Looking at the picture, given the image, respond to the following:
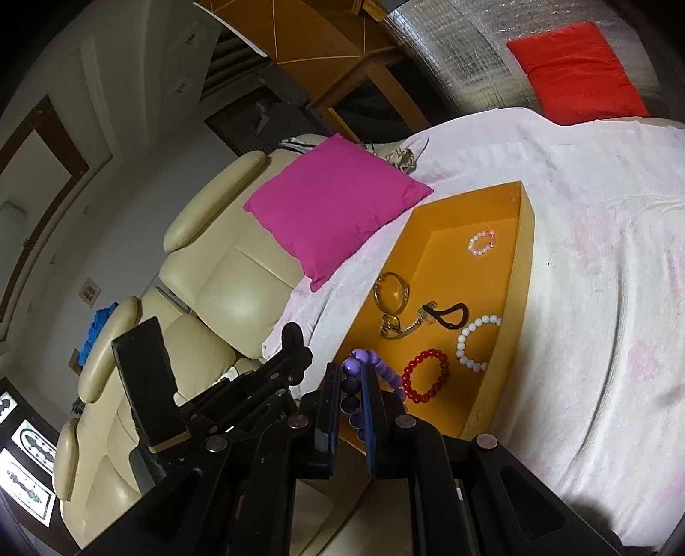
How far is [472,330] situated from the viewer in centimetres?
27.3

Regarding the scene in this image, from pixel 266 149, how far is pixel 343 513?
4.822 metres

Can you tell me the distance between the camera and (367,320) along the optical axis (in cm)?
36.6

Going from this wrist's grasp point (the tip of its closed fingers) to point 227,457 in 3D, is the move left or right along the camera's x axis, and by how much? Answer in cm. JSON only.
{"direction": "left", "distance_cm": 3.5}

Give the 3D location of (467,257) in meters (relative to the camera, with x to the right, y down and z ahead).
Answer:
(0.174, -0.064, 0.349)

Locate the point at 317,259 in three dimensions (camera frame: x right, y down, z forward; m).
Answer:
(-0.071, -0.102, 0.629)

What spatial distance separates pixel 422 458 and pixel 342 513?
0.640 metres

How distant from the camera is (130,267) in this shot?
2.983m

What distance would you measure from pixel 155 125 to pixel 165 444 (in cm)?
444.6

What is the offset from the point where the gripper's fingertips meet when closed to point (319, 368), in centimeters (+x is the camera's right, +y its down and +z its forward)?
(-5.2, 8.4, 34.0)

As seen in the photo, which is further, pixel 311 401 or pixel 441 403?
pixel 441 403

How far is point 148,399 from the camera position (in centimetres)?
9.2

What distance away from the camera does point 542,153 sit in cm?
36.3

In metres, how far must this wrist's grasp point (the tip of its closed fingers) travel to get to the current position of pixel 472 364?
0.178

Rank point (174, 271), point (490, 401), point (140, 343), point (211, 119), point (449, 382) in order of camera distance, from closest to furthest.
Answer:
point (140, 343)
point (490, 401)
point (449, 382)
point (174, 271)
point (211, 119)

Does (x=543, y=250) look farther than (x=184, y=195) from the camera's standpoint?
No

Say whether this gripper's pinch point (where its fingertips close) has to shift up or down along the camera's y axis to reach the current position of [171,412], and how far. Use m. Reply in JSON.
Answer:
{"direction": "down", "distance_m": 0.018}

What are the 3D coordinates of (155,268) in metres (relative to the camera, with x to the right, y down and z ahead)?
(-2.932, -0.512, 3.247)

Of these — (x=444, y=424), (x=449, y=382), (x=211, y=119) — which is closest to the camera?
(x=444, y=424)

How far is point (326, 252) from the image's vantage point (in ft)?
2.045

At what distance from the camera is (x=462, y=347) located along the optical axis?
269mm

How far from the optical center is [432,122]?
84.5 centimetres

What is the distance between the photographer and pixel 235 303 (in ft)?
2.308

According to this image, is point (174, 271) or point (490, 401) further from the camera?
point (174, 271)

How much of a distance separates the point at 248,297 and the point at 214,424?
0.598 m

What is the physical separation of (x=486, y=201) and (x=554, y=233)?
0.112 metres

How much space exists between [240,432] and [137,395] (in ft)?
0.205
